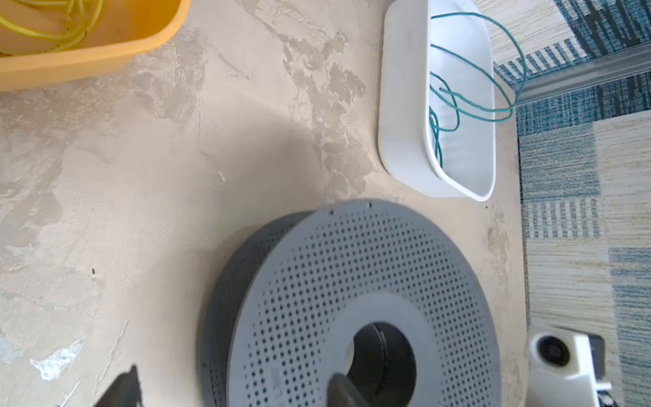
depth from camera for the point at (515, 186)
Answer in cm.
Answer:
76.5 centimeters
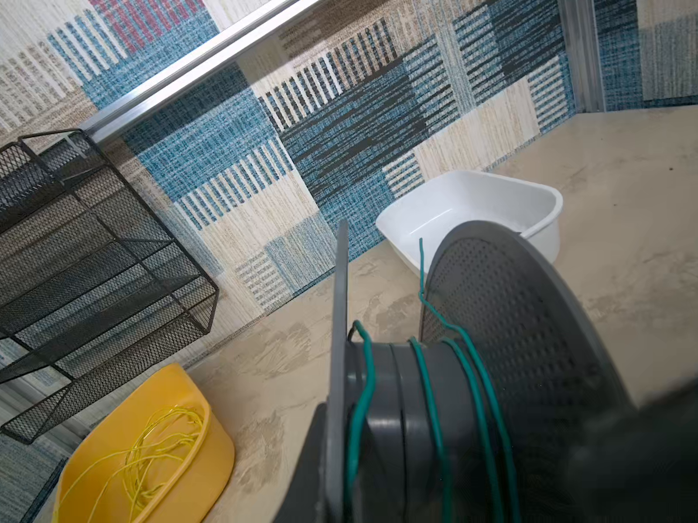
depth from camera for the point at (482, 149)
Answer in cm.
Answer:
59.4 centimeters
